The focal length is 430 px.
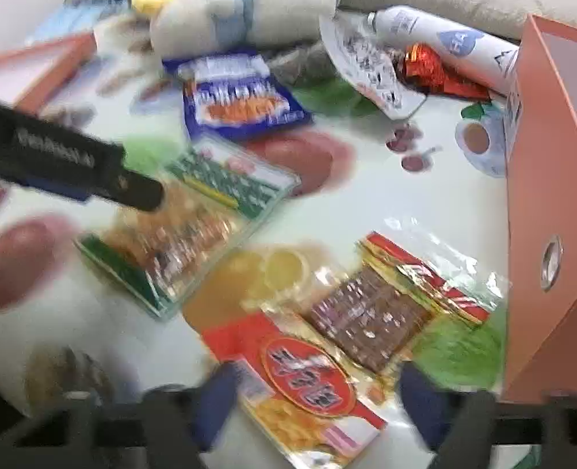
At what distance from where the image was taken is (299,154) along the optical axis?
0.35 metres

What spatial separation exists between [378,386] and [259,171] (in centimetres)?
19.3

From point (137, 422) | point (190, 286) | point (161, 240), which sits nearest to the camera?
point (137, 422)

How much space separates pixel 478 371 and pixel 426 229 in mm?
111

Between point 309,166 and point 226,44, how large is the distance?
0.23 metres

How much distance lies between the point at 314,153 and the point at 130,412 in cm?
29.2

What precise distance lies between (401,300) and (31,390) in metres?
0.24

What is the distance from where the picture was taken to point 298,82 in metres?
0.42

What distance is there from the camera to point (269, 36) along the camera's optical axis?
18.31 inches

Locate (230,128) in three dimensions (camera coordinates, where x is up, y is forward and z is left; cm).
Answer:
(9.4, 36.7, 5.1)

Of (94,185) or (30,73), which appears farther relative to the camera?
(30,73)

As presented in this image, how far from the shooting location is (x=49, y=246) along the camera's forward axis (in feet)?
0.95

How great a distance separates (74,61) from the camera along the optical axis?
50.7 centimetres

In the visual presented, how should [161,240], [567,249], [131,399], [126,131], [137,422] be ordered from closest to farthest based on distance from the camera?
[137,422], [567,249], [131,399], [161,240], [126,131]

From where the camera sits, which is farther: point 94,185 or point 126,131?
point 126,131

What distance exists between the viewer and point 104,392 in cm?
21.6

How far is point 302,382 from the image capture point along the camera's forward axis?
8.38 inches

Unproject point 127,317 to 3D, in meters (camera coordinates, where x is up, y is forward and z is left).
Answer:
(-0.050, 0.248, 0.100)

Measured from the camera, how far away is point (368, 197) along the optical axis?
0.31m

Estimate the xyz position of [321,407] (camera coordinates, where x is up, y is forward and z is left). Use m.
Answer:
(-0.087, 0.203, -0.016)

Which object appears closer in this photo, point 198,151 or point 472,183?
point 472,183

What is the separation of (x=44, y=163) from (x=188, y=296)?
13.7 centimetres

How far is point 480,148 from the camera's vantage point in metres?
0.35
